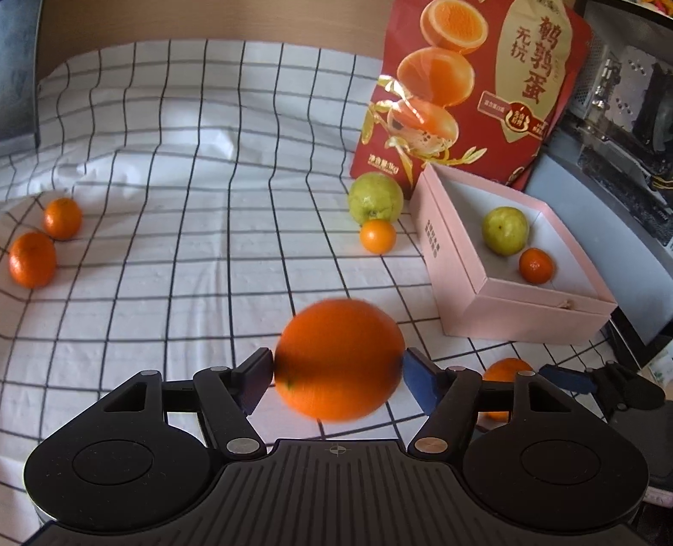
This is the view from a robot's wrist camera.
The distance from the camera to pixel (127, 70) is 27 centimetres.
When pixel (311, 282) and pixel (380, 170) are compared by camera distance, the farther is pixel (380, 170).
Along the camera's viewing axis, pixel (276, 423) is 17 centimetres out.
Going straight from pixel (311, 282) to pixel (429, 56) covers 27 centimetres.
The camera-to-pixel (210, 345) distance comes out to 20 centimetres.
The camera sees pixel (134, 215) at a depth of 27 centimetres.
